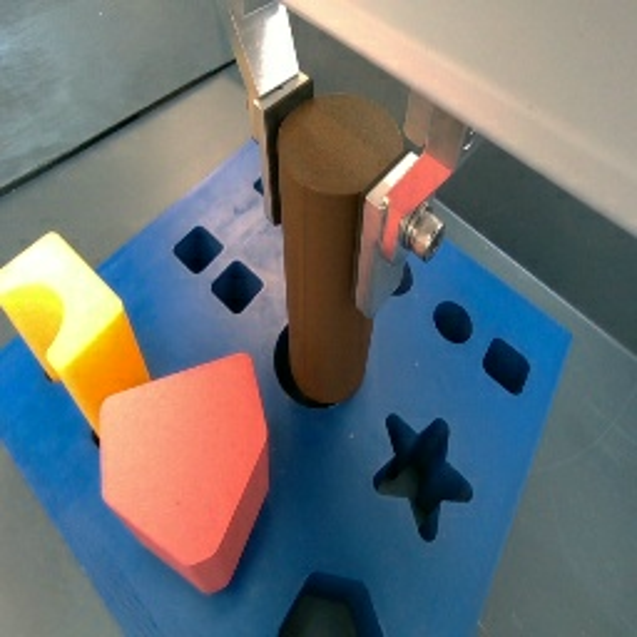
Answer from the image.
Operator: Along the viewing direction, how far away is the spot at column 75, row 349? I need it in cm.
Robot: 13.8 cm.
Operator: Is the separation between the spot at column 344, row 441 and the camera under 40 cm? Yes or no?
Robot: Yes.
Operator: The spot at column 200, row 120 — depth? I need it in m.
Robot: 0.367 m.
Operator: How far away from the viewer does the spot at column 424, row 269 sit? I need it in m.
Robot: 0.237 m.
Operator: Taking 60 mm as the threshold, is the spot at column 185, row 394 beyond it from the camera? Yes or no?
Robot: Yes.
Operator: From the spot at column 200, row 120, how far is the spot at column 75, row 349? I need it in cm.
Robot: 27.4 cm.
